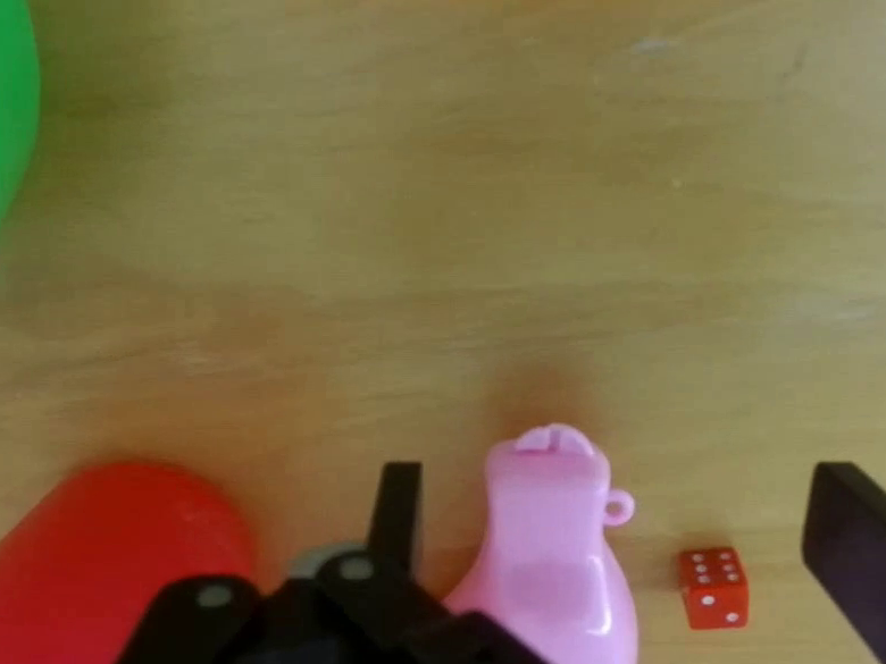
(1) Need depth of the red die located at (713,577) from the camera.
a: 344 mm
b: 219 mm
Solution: b
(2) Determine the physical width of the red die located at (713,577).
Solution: 17 mm
